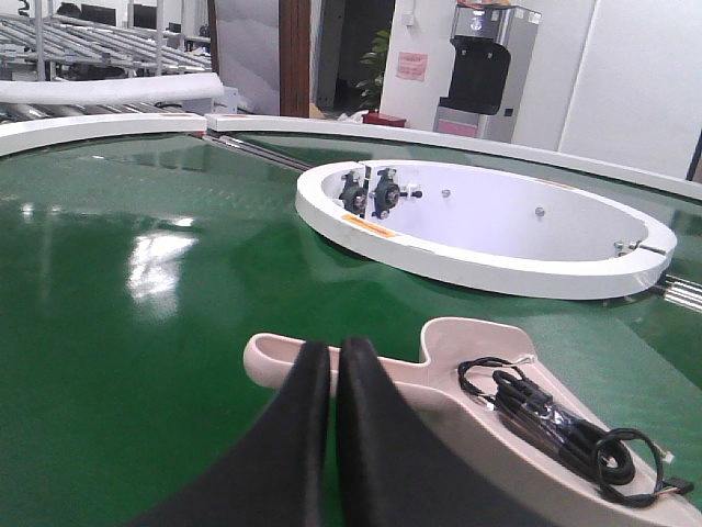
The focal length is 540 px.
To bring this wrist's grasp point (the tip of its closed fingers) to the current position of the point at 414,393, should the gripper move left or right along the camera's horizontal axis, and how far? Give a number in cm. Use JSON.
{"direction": "right", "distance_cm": 4.3}

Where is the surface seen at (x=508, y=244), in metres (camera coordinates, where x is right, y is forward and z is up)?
(0.366, 1.158, -0.010)

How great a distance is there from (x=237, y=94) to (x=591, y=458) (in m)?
1.818

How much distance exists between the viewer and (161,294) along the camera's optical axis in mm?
525

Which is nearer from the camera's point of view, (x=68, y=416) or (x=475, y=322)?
(x=68, y=416)

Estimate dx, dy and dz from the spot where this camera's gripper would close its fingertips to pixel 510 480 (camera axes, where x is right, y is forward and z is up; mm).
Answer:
(92, 170, -98)

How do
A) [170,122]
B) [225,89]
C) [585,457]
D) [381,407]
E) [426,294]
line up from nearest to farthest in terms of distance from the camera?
[381,407] < [585,457] < [426,294] < [170,122] < [225,89]

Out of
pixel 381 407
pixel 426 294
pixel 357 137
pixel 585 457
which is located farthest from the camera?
pixel 357 137

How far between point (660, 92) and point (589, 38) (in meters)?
0.549

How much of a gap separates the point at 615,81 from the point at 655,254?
3148mm

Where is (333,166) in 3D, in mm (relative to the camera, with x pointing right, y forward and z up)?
(-5, 1003, 136)

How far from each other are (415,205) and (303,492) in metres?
1.106

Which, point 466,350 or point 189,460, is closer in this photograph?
point 189,460

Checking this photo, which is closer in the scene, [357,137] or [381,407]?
[381,407]

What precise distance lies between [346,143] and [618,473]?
1.274 metres

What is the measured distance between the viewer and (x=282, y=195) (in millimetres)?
896

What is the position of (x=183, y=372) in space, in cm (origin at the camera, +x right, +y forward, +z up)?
(-11.6, 41.2, -10.1)

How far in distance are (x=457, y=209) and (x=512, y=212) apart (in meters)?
0.113

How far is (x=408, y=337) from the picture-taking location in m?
0.507

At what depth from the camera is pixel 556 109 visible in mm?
3644

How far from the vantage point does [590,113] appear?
3528mm

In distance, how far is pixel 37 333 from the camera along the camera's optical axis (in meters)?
0.437

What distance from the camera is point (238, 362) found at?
433 millimetres

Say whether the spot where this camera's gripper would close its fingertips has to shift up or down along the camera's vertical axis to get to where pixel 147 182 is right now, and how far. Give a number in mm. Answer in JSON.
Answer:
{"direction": "up", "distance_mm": 121}

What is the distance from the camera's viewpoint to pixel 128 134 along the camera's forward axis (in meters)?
1.208

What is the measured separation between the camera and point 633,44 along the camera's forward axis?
10.863 feet

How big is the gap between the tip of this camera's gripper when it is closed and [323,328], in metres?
0.387
